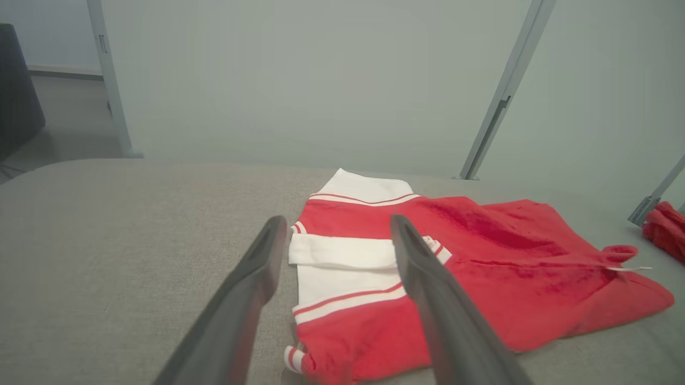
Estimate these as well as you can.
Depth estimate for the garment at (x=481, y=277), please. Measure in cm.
24.6
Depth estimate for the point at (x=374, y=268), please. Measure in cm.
23.4
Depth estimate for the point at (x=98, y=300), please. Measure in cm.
18.7
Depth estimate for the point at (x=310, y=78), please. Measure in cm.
61.9
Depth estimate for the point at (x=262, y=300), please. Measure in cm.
7.9
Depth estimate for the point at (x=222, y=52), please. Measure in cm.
55.7
